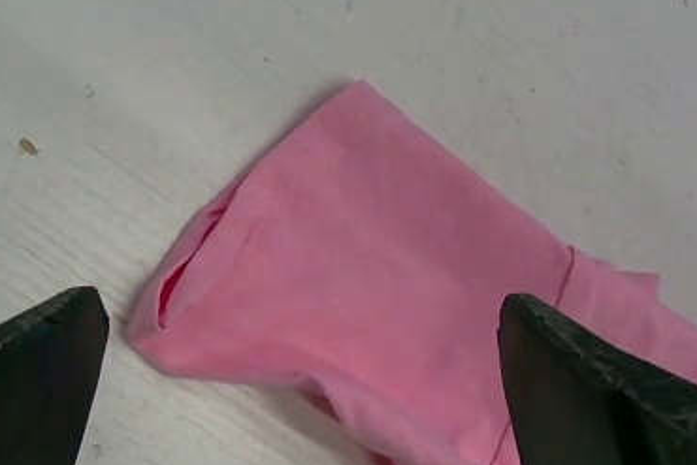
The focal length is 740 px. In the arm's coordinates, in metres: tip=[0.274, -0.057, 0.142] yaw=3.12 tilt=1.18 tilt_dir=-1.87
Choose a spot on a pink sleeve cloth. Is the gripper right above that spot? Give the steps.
Pink sleeve cloth: at (349, 273)
Where the gripper would land: (110, 338)
Gap right in the picture: about 0.096 m
Gap up in the picture: about 0.030 m
Picture right, in the arm's axes = (cos(yaw), sin(yaw)) = (cos(3.12), sin(3.12)) = (-1.000, 0.022)
Picture up, in the arm's axes = (-sin(yaw), cos(yaw)) = (-0.022, -1.000)
Move = gap right * picture right + gap up * picture up = 0.096 * (-1.000, 0.022) + 0.030 * (-0.022, -1.000) = (-0.097, -0.028) m
Goal = tip + move = (0.274, -0.057) + (-0.097, -0.028) = (0.177, -0.085) m
Distance to move = sqrt((-0.097)^2 + (-0.028)^2) = 0.101 m
Lined up (within 0.02 m)? 0.101 >= 0.02, so no
